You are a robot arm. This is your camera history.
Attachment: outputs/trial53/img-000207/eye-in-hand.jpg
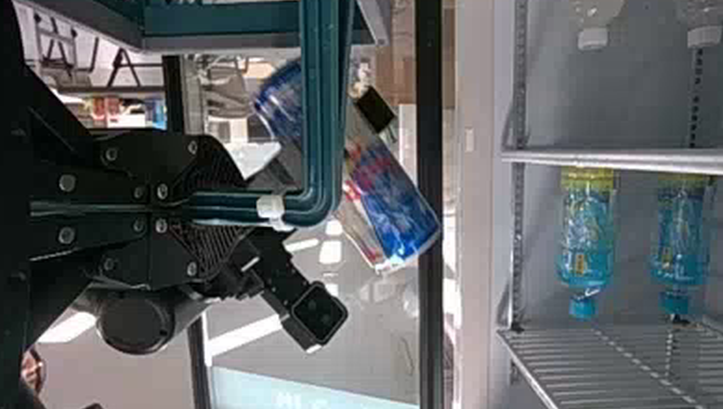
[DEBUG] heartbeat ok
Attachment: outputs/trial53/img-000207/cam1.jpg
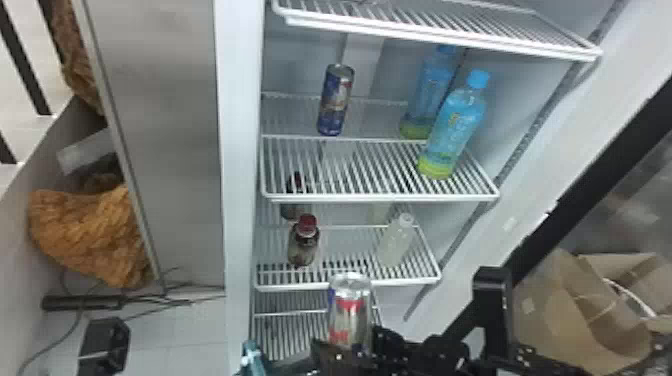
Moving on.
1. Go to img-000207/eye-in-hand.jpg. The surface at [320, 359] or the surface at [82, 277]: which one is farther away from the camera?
The surface at [320, 359].
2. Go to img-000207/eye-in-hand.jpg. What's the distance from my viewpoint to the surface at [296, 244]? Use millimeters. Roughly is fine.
1397 millimetres.
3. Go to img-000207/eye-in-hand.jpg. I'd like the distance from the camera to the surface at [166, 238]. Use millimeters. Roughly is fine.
151 millimetres.
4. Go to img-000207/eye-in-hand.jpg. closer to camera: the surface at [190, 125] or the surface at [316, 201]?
The surface at [316, 201].
